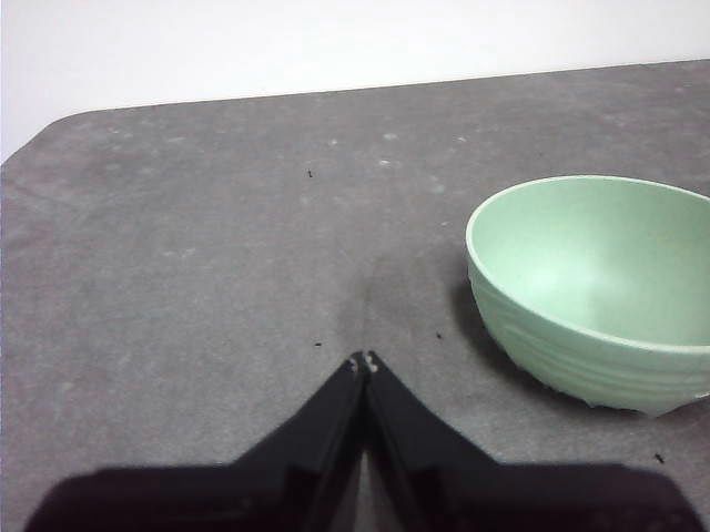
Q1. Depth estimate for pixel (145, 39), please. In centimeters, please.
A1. 68.5 centimeters

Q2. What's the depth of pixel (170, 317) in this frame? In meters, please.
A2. 0.330 meters

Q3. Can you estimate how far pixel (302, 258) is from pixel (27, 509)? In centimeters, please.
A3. 22.1 centimeters

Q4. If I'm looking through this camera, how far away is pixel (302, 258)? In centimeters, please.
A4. 38.2 centimeters

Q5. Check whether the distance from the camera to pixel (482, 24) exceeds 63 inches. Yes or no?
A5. no

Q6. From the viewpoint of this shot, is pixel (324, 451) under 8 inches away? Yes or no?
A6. yes

